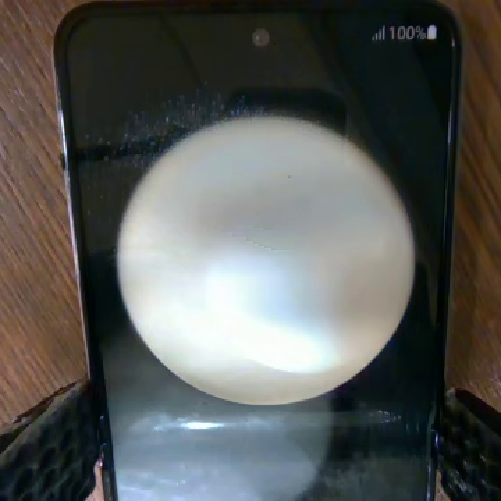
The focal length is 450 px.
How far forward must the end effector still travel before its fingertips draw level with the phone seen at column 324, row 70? around 0.016 m
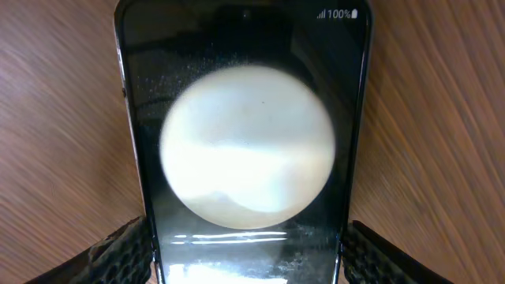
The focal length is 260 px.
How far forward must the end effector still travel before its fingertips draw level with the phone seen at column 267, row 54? around 0.006 m
